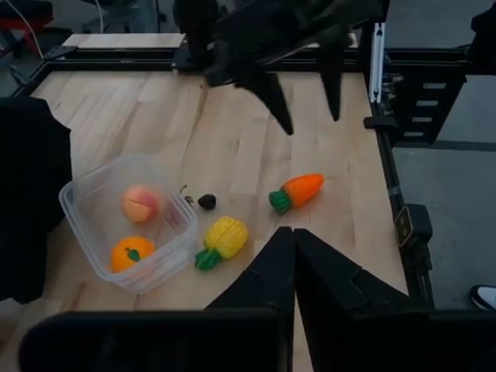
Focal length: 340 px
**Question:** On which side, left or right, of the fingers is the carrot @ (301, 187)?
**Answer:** right

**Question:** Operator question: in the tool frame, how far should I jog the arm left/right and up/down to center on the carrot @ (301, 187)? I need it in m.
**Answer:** right 0.042; down 0.108

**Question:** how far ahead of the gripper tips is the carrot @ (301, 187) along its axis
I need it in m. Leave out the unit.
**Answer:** 0.360

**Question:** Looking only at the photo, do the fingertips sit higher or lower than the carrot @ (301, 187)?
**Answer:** lower

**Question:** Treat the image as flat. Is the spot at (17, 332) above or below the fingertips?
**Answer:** below

